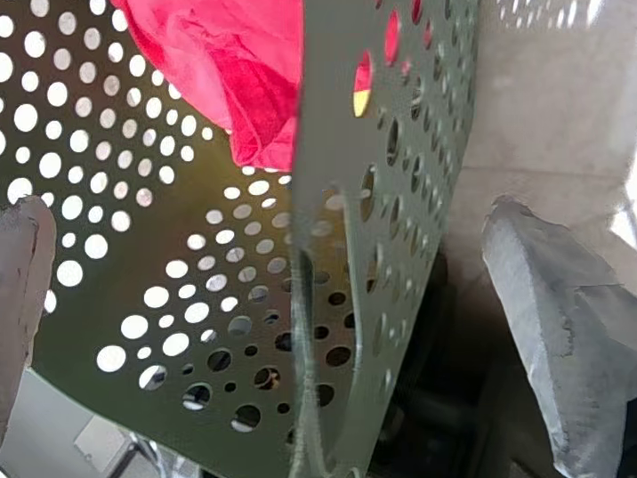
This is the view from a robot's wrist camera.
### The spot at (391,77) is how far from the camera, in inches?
8.7 inches

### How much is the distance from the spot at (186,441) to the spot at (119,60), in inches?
11.0 inches

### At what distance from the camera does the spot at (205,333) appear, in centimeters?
43.4 centimeters

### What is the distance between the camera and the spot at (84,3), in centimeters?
37.0 centimeters

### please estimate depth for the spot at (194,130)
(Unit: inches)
19.7 inches

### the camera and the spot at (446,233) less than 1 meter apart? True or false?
True

